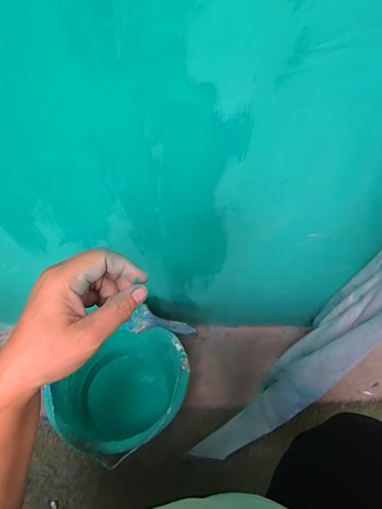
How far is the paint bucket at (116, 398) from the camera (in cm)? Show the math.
Edges: (62, 438), (182, 345)
Actual size parallel to the image plane ≈ 28.9 cm
Apparent size = sqrt((182 - 62)^2 + (438 - 345)^2) = 152 px
Focal length ≈ 350 px
Depth = focal length * actual size / apparent size = 350 * 28.9 / 152 = 66.5 cm
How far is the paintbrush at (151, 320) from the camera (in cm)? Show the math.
Edges: (137, 307), (195, 333)
Actual size parallel to the image plane ≈ 12.2 cm
Apparent size = sqrt((195 - 137)^2 + (333 - 307)^2) = 64 px
Depth = focal length * actual size / apparent size = 350 * 12.2 / 64 = 66.7 cm
